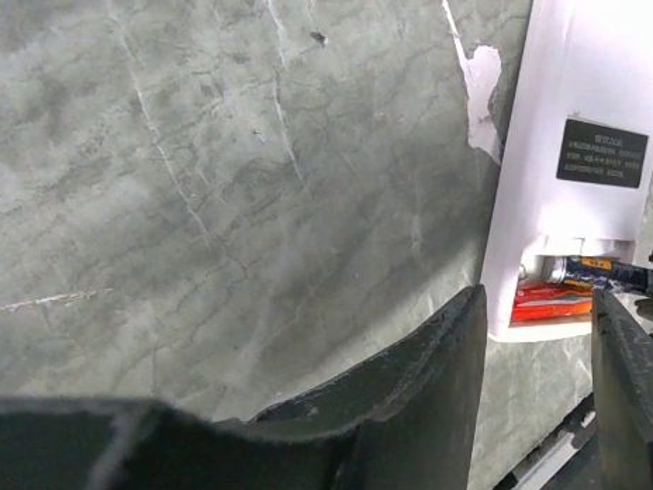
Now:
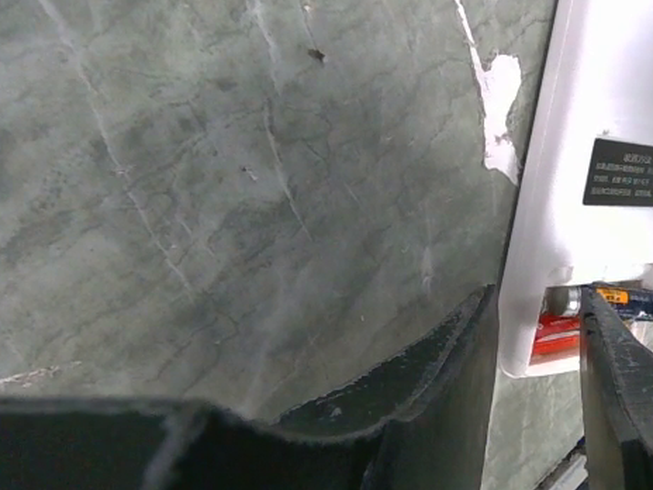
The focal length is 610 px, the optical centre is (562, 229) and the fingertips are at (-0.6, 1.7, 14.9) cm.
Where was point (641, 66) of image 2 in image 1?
[611, 59]
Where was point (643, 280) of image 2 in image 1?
[622, 257]
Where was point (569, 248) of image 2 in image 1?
[545, 219]
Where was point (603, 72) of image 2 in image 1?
[575, 62]
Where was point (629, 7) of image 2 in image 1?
[596, 5]
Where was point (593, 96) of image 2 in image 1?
[564, 81]
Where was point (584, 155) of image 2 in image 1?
[557, 134]
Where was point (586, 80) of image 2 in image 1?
[559, 69]
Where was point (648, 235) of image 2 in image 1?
[621, 214]
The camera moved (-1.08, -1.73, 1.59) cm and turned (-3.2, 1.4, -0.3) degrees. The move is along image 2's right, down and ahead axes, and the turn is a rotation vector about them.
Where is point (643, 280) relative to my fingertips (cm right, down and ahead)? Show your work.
Same point in image 1: (622, 257)
Lens distortion: small
With the camera's turn undone = (622, 257) rotated by (3.2, -1.4, 0.3) degrees = (607, 223)
Disparity in y = 223 - 280 = -57 px
Pixels from centre = 223 - 229 = -6 px
Depth = (focal length * move down - pixels from centre * move ahead) / disparity = (610 * (-1.73) - (-6) * 1.59) / (-57) = (-1055.3 - (-9.54)) / (-57) = -1045.76 / (-57) = 18.3 cm
Right of the camera = (x - centre x) * depth / focal length = (643 - 562) * 18.3 / 610 = 2.4 cm
Down from the camera = (y - centre y) * depth / focal length = (280 - 229) * 18.3 / 610 = 1.5 cm
Offset = (right, down, depth) - fingertips = (2.4, 1.5, 18.3) - (-0.6, 1.7, 14.9) = (3.0, -0.2, 3.4) cm
If I closed now, would that point be between the fingertips? no
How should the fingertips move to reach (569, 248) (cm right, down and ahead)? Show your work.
Same point in image 1: (545, 219)
Lens distortion: small
With the camera's turn undone = (545, 219) rotated by (3.2, -1.4, 0.3) degrees = (530, 185)
Disparity in y = 185 - 248 = -63 px
Pixels from centre = 185 - 229 = -44 px
Depth = (focal length * move down - pixels from centre * move ahead) / disparity = (610 * (-1.73) - (-44) * 1.59) / (-63) = (-1055.3 - (-69.96)) / (-63) = -985.34 / (-63) = 15.6 cm
Right of the camera = (x - centre x) * depth / focal length = (569 - 562) * 15.6 / 610 = 0.2 cm
Down from the camera = (y - centre y) * depth / focal length = (248 - 229) * 15.6 / 610 = 0.5 cm
Offset = (right, down, depth) - fingertips = (0.2, 0.5, 15.6) - (-0.6, 1.7, 14.9) = (0.8, -1.2, 0.7) cm
If I closed now, would that point be between the fingertips? maybe
